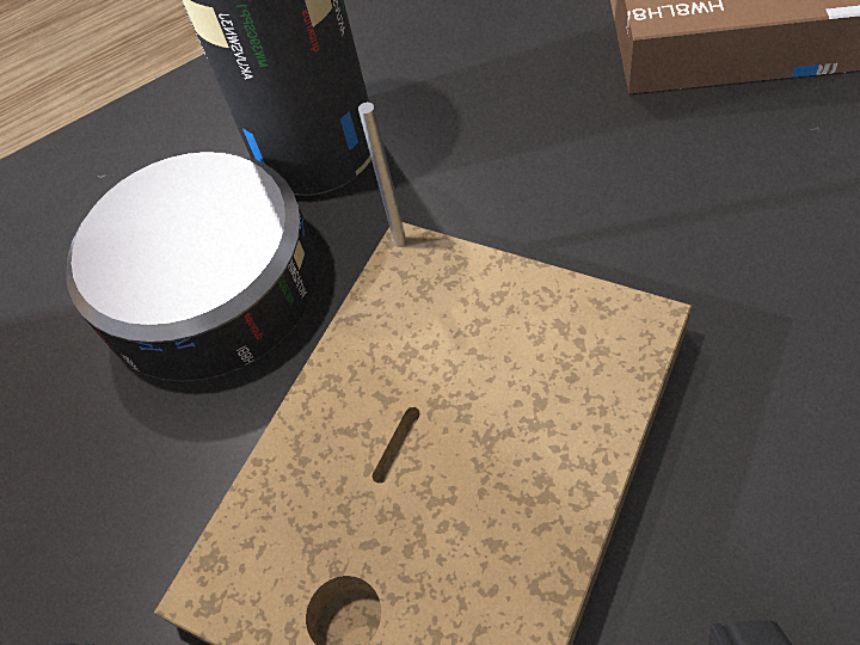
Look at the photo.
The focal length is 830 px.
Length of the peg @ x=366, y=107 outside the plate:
64 millimetres
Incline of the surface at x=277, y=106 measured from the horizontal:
90°
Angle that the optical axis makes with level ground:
56°
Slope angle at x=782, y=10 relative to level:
0°
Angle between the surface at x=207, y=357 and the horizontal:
90°
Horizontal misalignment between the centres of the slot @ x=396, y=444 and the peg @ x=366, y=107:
79 millimetres
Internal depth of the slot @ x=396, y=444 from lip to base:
7 millimetres
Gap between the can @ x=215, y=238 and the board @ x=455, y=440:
18 millimetres
